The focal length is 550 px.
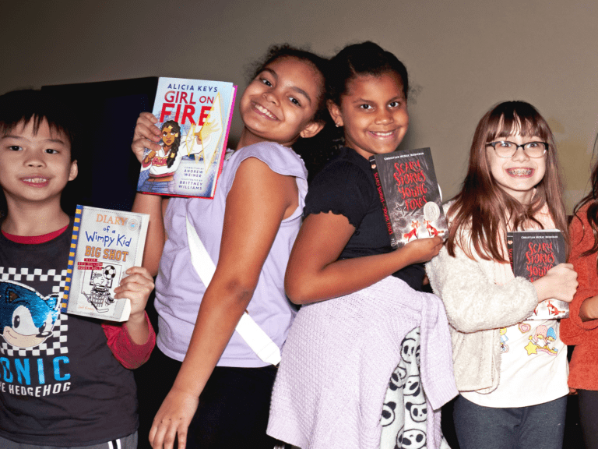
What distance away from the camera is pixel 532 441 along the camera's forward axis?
1.56 meters

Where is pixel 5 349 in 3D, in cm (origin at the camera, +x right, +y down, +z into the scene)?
(-76, 33, 148)

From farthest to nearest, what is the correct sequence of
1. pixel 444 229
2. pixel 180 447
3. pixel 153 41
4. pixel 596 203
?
1. pixel 153 41
2. pixel 596 203
3. pixel 444 229
4. pixel 180 447

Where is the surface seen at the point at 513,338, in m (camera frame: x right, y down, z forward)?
(0.64, 0.34, 1.60)

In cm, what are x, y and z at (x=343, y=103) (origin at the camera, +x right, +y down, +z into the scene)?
(13, -34, 153)

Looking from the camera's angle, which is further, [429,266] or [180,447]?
[429,266]

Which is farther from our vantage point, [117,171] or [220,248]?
[117,171]

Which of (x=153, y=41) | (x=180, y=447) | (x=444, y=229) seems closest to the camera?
(x=180, y=447)

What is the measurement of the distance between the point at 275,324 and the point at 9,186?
82cm

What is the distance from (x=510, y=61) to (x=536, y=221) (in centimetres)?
234

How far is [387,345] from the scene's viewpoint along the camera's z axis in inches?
50.7

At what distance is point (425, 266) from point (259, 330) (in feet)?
1.95

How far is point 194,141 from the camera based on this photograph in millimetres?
1456

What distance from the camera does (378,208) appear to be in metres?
1.39

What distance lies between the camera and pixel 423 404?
1.37 meters

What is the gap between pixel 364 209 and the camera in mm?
1361

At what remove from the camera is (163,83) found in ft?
4.97

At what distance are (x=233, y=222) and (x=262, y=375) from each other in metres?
0.37

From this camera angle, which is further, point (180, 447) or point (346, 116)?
point (346, 116)

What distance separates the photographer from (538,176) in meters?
1.68

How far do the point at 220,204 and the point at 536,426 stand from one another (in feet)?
3.64

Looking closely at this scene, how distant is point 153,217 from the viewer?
155 cm

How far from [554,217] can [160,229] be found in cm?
123
